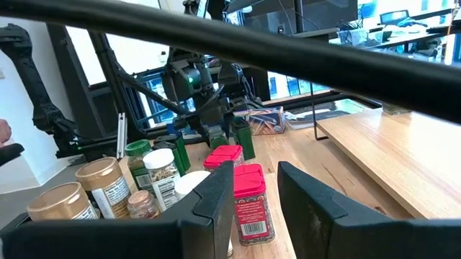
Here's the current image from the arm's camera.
[request] What is the forward (approach-axis) distance from the jaw tips to the red-lidded jar at (251, 201)?
[A] 886 mm
[B] 130 mm
[C] 246 mm
[D] 467 mm
[reply] B
[request] To aim at the red-lidded jar at (251, 201), must I shift up or down in what my camera sees?
[A] down
[B] up
[reply] A
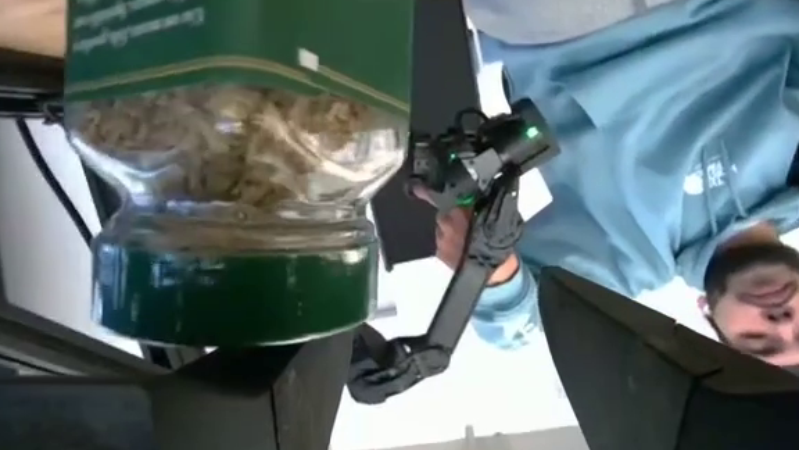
[request] To aim at the jar at (237, 163), must I shift up or down in what my camera sees?
[A] down
[B] up
[reply] B
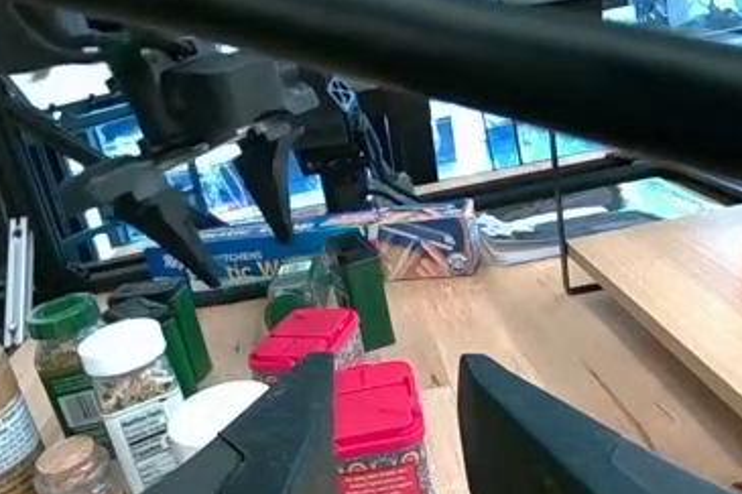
[request] To aim at the red-lidded jar at (375, 468), must I shift up or down in what my camera sees?
[A] down
[B] up
[reply] A
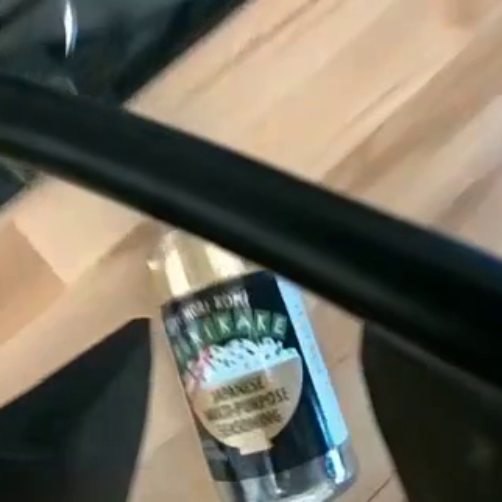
[request] To aim at the green label at (248, 392), must I shift up or down in what my camera sees?
[A] down
[B] up
[reply] A
